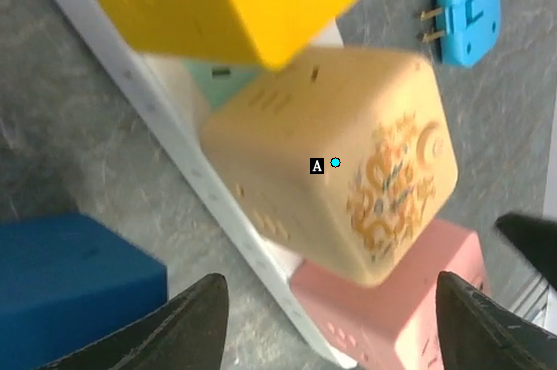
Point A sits four centimetres from the gripper's fingertips.
